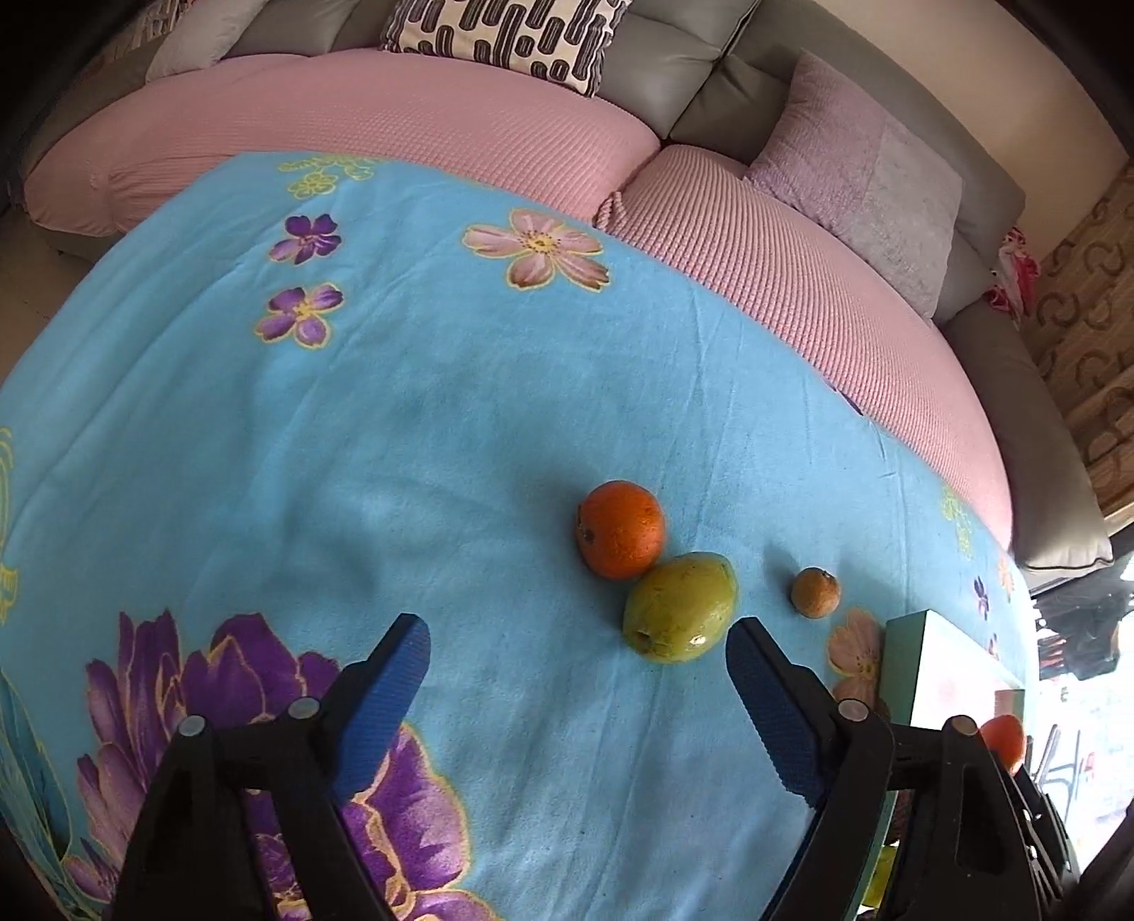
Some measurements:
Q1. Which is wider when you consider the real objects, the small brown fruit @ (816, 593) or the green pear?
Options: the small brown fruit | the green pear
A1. the green pear

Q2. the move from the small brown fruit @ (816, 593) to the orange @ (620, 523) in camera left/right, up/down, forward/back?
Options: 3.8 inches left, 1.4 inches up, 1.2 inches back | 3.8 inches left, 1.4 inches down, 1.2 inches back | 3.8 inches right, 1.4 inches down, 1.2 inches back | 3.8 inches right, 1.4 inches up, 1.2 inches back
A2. 3.8 inches left, 1.4 inches up, 1.2 inches back

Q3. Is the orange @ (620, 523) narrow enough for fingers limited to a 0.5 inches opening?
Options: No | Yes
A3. No

